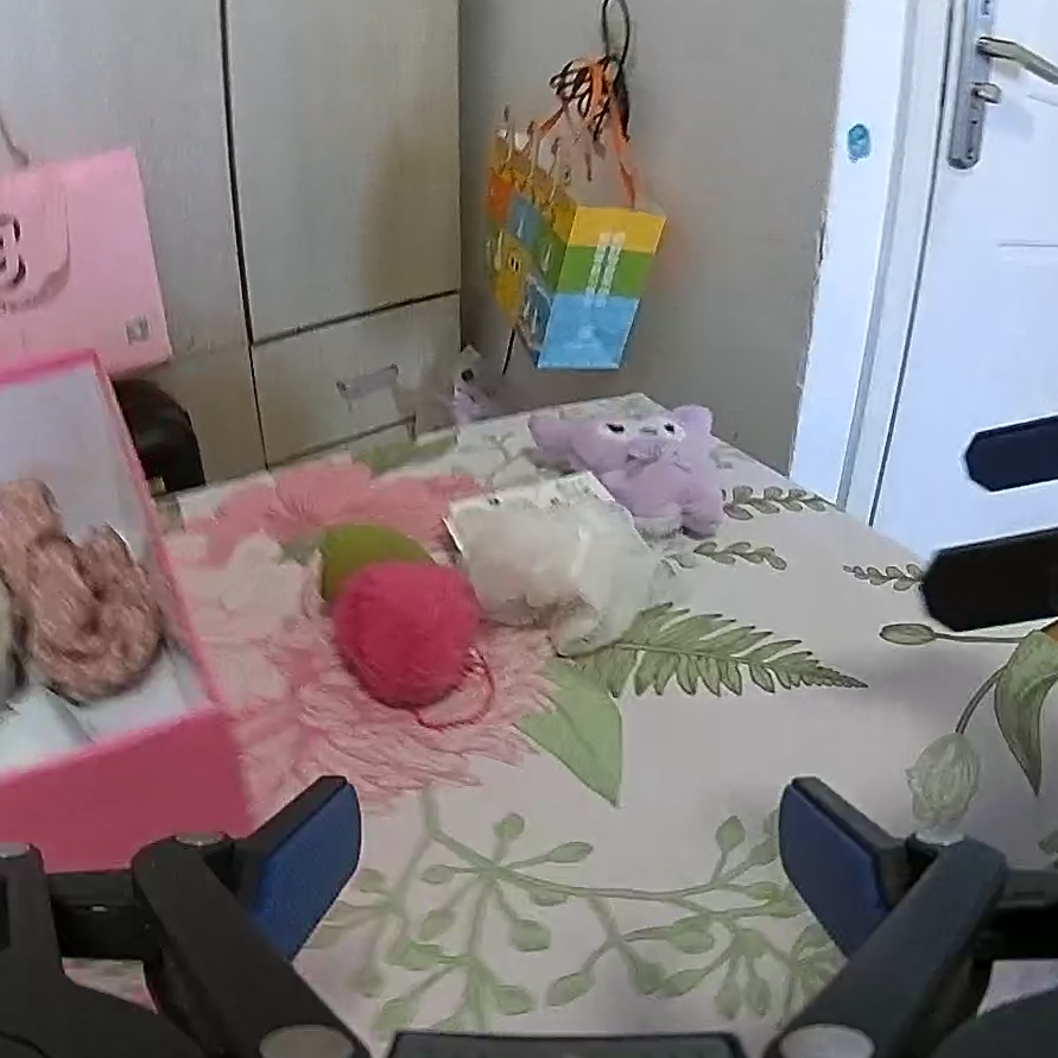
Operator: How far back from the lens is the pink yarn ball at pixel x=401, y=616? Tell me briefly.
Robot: 33.2 cm from the camera.
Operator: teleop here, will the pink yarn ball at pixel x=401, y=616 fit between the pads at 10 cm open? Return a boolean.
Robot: True
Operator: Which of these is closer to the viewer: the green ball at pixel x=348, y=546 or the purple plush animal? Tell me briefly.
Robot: The green ball, it seems.
